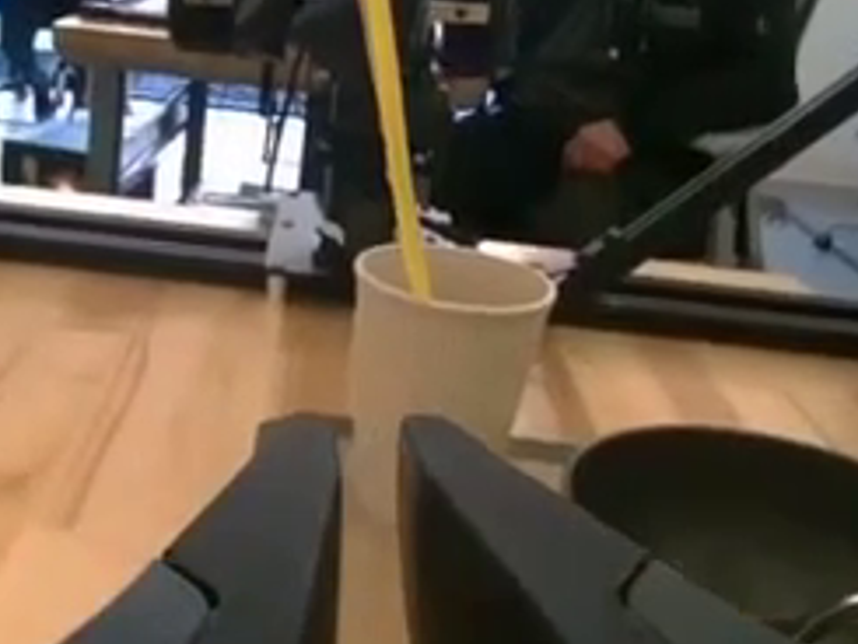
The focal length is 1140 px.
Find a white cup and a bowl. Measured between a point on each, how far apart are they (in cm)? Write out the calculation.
White cup: pixel (439, 351), depth ~ 45.2 cm
Bowl: pixel (772, 516), depth ~ 41.7 cm
Gap across the image ~ 13.2 cm
Depth gap = 45.2 - 41.7 = 3.5 cm
Total distance = sqrt(gap across the image**2 + depth gap**2) = sqrt(13.2**2 + 3.5**2) = 13.7 cm
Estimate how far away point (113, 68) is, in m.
2.007
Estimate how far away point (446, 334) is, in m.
0.448
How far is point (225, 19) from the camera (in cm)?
57.2
